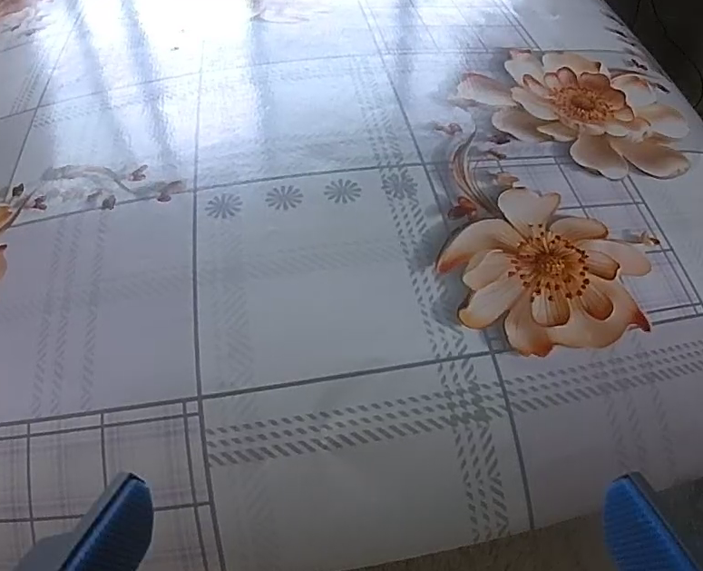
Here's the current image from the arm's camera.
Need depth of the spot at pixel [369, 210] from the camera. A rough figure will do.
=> approximately 23 centimeters
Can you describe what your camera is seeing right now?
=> I see a shiny pale covering printed with grey lines and orange-and-cream flowers, with two blue gripper tips at the lower corners of the view.
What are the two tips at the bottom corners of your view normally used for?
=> Gripping and picking up objects.
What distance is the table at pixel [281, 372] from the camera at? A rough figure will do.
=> approximately 19 centimeters
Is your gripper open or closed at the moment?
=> It is open, with its two tips spread wide apart.
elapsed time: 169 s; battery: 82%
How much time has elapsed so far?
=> 169 seconds.
